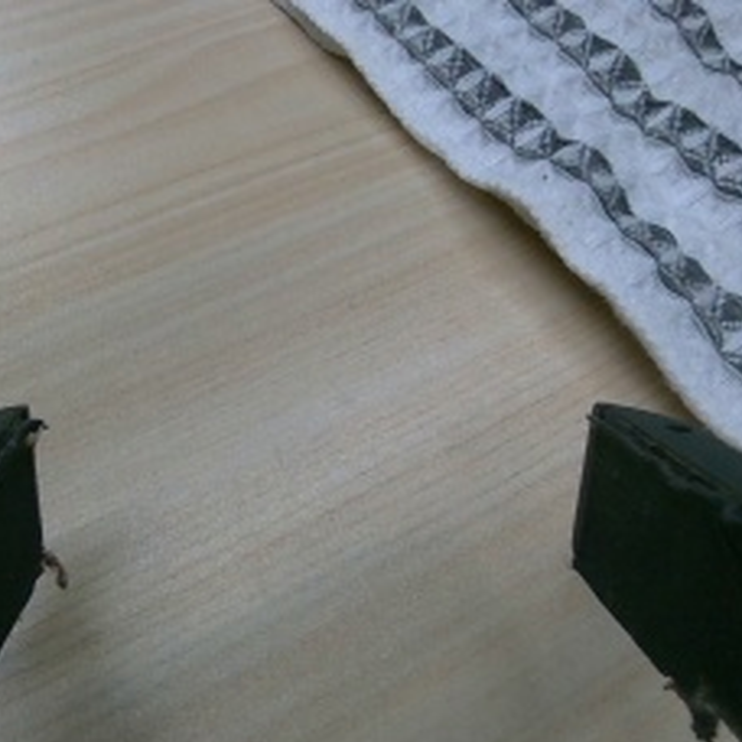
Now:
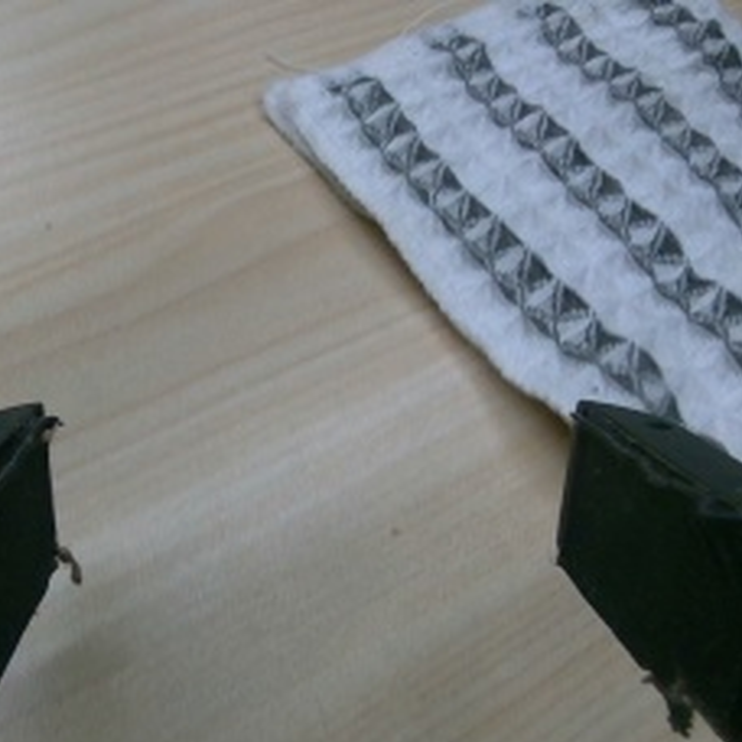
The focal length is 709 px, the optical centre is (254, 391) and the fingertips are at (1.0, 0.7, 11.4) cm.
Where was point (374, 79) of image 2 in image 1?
out of view
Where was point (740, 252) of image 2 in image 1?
[698, 78]
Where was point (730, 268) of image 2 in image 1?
[687, 90]
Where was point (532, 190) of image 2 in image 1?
[495, 25]
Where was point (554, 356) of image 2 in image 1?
[510, 157]
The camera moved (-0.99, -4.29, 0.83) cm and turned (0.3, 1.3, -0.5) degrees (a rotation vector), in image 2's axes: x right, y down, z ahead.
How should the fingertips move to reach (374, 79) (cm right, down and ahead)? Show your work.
Same point in image 1: out of view, so can't triangulate
Depth ≈ 19.0 cm
Right of the camera = (x − centre x) × depth ÷ focal length = (374 − 254) × 19.0 ÷ 709 = 3.2 cm
Down from the camera = (y − centre y) × depth ÷ focal length = (79 − 391) × 19.0 ÷ 709 = -8.4 cm
Offset = (right, down, depth) − fingertips = (3.2, -8.4, 19.0) − (1.0, 0.7, 11.4) = (2.2, -9.1, 7.6) cm
If I closed now, would that point be between the fingertips? no
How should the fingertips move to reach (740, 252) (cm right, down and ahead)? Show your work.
Same point in image 1: (698, 78)
Lens distortion: small
With the camera's turn undone = (698, 78) rotated by (-0.3, -1.3, 0.5) degrees = (678, 90)
Disparity in y = 90 − 252 = -162 px
Pixels from centre = 90 − 391 = -301 px
Depth = (focal length × move down − pixels from centre × move ahead) ÷ disparity = (709 × (-4.29) − (-301) × 0.83) ÷ (-162) = (-3041.61 − (-249.83)) ÷ (-162) = -2791.78 ÷ (-162) = 17.2 cm
Right of the camera = (x − centre x) × depth ÷ focal length = (740 − 254) × 17.2 ÷ 709 = 11.8 cm
Down from the camera = (y − centre y) × depth ÷ focal length = (252 − 391) × 17.2 ÷ 709 = -3.4 cm
Offset = (right, down, depth) − fingertips = (11.8, -3.4, 17.2) − (1.0, 0.7, 11.4) = (10.8, -4.1, 5.8) cm
If I closed now, would that point be between the fingertips? no
